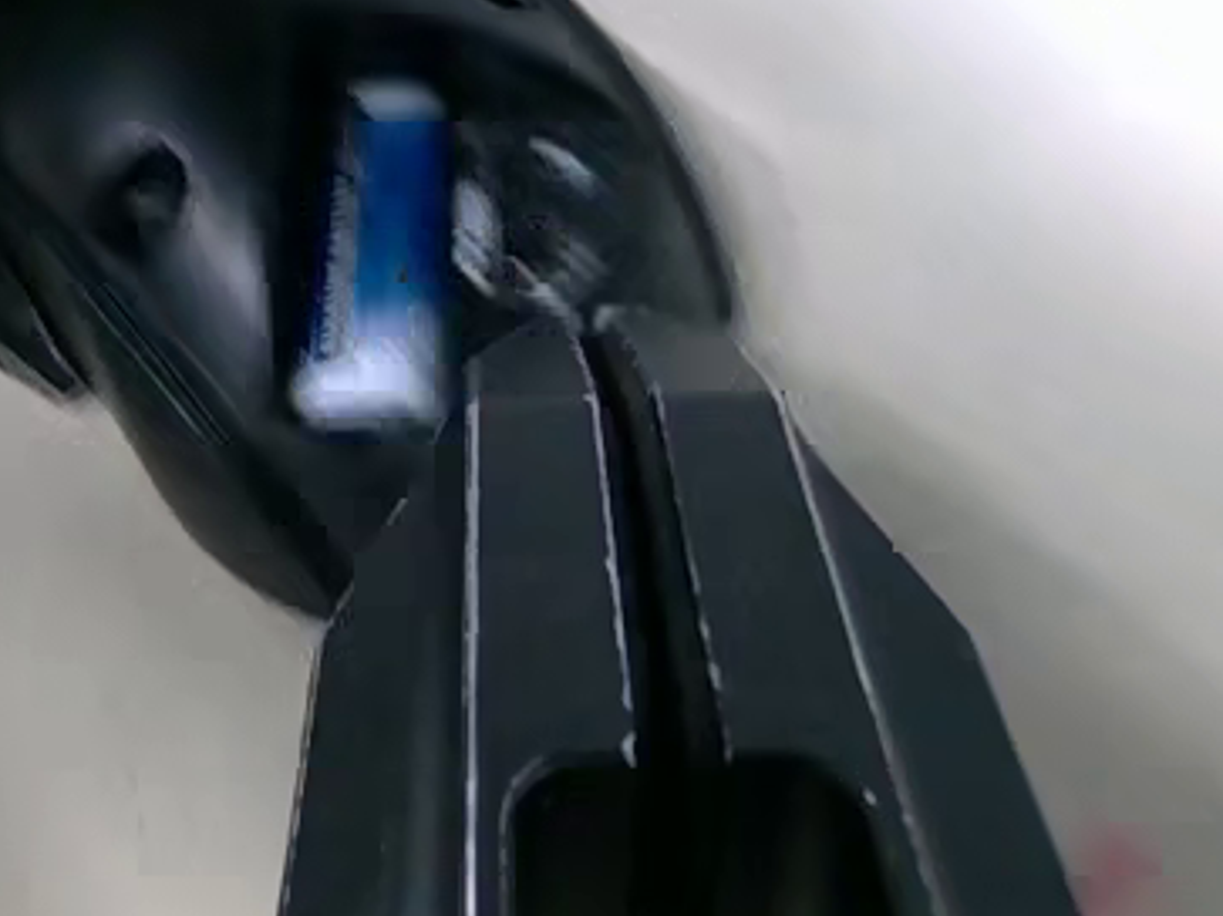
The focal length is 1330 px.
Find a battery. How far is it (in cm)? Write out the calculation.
Position in the image: (379, 260)
Opposite edges: (326, 250), (449, 266)
Apparent size = √((449 - 326)² + (266 - 250)²) = 124 px
Actual size ≈ 1.0 cm
Distance from the camera = focal length · actual size / apparent size = 1330 · 1.0 / 124 = 10.7 cm
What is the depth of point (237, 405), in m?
0.105
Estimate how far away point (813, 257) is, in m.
0.128
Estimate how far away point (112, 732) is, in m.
0.102
